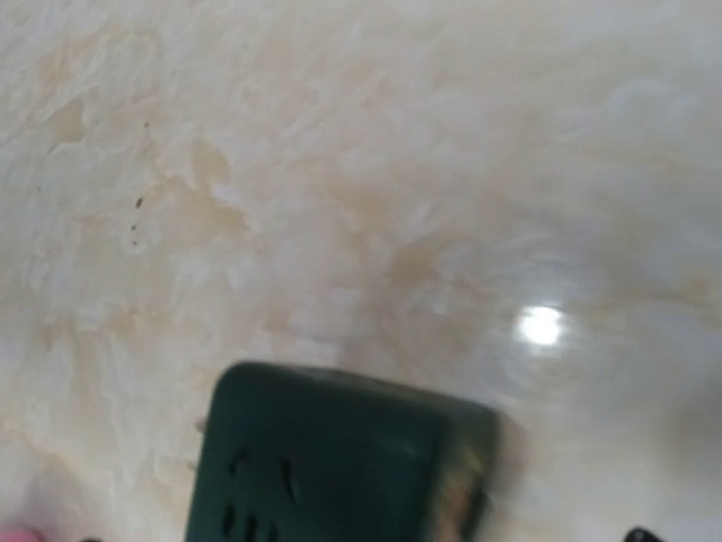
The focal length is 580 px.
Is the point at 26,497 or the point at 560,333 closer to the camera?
the point at 560,333

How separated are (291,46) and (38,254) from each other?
0.531ft

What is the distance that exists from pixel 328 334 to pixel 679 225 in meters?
0.110

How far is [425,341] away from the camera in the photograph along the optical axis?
0.170m

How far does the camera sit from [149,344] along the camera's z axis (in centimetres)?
21.9

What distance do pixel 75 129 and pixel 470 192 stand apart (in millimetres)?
208

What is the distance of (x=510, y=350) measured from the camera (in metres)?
0.159

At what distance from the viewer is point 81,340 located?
0.780 ft

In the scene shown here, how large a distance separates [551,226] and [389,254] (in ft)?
0.165

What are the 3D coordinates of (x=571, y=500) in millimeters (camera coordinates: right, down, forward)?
(58, 62, 144)

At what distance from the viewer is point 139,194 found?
0.237 meters

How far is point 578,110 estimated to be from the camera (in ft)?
0.530

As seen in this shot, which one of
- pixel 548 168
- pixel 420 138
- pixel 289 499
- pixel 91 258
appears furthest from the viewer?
pixel 91 258

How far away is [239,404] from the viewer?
128 millimetres

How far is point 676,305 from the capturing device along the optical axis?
0.463 ft

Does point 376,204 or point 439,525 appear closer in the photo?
point 439,525

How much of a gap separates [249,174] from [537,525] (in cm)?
15.3

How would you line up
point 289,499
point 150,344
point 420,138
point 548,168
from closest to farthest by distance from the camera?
point 289,499
point 548,168
point 420,138
point 150,344

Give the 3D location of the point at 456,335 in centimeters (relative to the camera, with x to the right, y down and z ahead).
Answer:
(3.0, 1.9, 16.7)

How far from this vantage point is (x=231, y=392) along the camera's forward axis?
130 mm

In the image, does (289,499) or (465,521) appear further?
(465,521)

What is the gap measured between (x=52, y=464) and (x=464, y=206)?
0.209m

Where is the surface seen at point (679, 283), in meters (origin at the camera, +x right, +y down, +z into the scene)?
(0.087, 0.003, 0.142)
